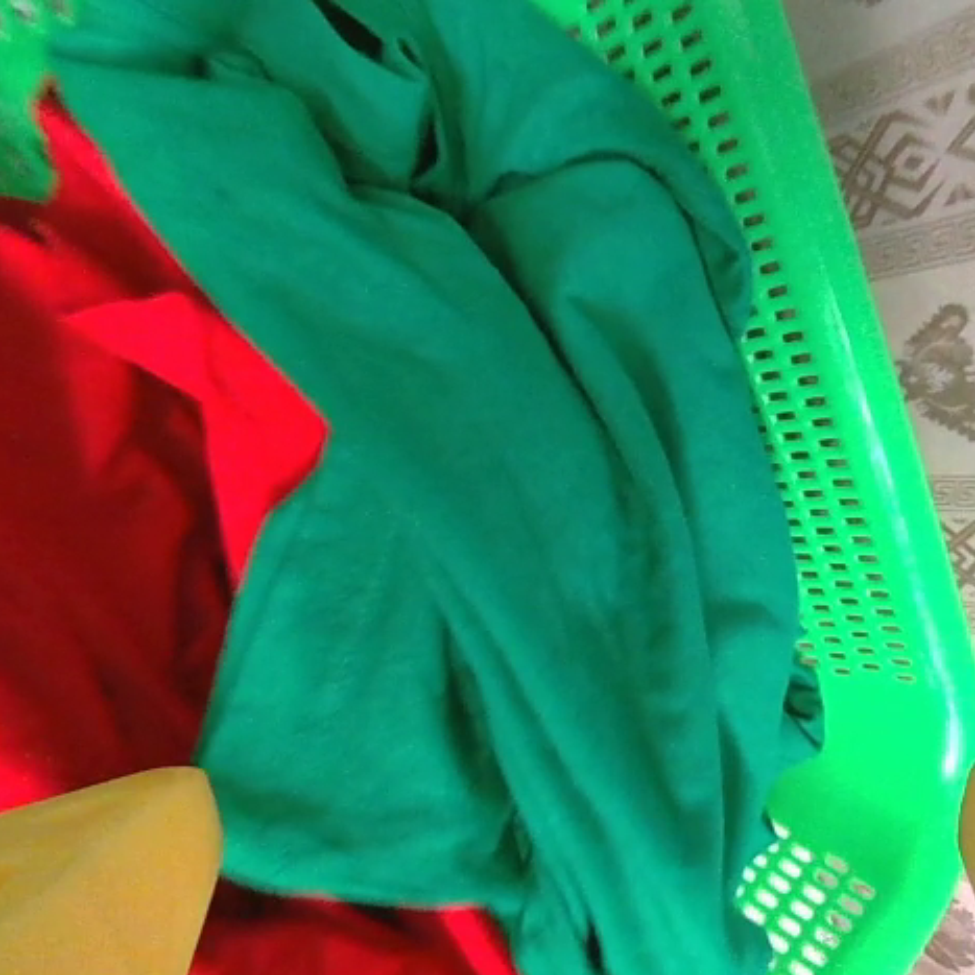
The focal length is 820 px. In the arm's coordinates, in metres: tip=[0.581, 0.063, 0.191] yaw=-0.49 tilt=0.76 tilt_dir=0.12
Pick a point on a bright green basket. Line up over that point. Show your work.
Bright green basket: pixel (850, 896)
Where the gripper would land: (325, 667)
Offset right in the picture ≈ 0.181 m
Offset up in the picture ≈ -0.110 m
Picture right, in the arm's axes = (cos(yaw), sin(yaw)) = (cos(-0.49), sin(-0.49)) = (0.882, -0.471)
Picture up, in the arm's axes = (-sin(yaw), cos(yaw)) = (0.471, 0.882)
Move = offset right · picture right + offset up · picture up = 0.181 · (0.882, -0.471) + (-0.110) · (0.471, 0.882) = (0.108, -0.182) m
New position = tip + move = (0.581, 0.063) + (0.108, -0.182) = (0.689, -0.119) m
Length of the move = √(0.108² + (-0.182)²) = 0.212 m
Lined up already (within 0.02 m)? 0.212 ≥ 0.02, so no
